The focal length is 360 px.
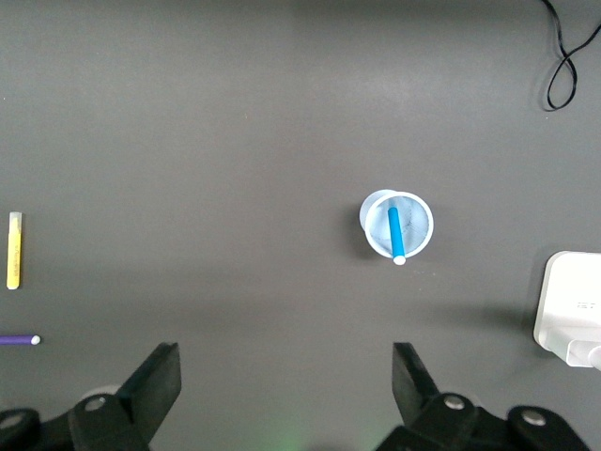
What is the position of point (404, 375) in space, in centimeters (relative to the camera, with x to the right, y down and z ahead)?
(3.6, 5.3, 12.9)

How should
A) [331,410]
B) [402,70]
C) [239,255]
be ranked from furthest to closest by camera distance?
[331,410]
[239,255]
[402,70]

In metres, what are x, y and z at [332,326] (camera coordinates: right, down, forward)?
(0.050, 0.166, 0.607)

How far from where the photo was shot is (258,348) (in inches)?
24.34

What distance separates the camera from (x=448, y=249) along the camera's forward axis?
57.8cm

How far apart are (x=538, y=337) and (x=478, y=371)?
111 mm

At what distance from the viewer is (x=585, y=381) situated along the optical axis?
612mm

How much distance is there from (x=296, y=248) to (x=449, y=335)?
29.5 centimetres

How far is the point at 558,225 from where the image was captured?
0.566 meters

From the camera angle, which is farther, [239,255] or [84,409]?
[239,255]

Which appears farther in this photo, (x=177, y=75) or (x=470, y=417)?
(x=177, y=75)

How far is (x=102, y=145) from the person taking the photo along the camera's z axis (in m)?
0.565

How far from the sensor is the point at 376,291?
1.950ft

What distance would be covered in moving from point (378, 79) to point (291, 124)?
145 millimetres

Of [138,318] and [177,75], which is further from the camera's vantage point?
[138,318]

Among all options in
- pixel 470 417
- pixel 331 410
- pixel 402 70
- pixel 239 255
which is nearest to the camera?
pixel 470 417

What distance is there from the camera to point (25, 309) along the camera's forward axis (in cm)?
61.8

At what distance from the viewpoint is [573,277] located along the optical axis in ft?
1.861

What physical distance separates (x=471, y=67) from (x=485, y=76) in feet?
0.079

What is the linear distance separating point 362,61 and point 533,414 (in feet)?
1.729

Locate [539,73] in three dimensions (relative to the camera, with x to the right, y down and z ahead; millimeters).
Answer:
(347, -225, 528)

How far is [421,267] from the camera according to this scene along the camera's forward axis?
0.585 metres

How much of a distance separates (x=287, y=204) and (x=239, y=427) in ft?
1.347
